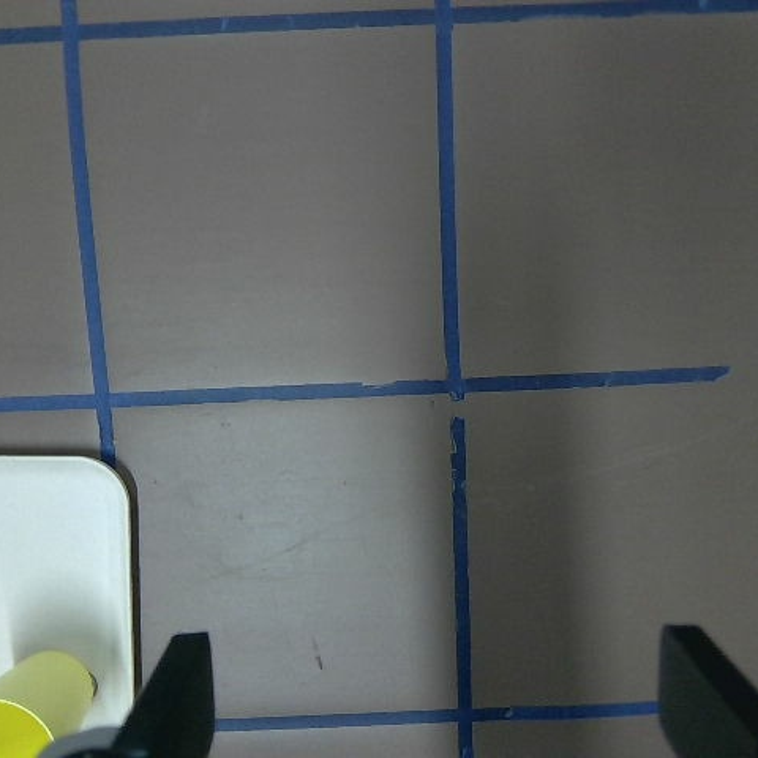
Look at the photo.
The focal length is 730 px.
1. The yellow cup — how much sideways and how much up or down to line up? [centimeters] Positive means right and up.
-22.3, -17.2
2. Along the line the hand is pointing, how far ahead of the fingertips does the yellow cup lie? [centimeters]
26.9
